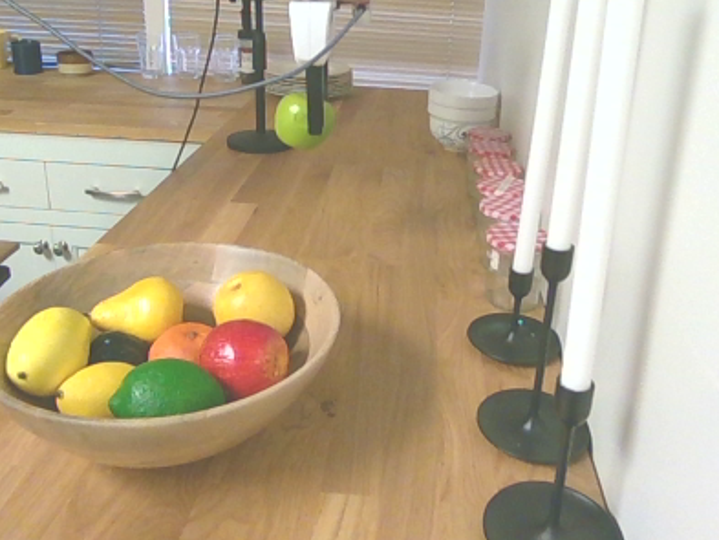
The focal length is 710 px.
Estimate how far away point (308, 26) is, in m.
0.830
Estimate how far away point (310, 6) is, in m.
0.830
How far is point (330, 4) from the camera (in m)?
0.836
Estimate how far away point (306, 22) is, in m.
0.829
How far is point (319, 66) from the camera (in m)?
0.886
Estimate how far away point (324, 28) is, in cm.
83.0
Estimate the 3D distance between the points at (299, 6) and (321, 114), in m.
0.150
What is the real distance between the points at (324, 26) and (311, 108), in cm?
12.6
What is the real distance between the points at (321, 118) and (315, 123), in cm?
1.1
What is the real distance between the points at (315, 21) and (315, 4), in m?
0.020
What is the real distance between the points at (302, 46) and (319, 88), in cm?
8.1
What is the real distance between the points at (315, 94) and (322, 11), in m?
0.118
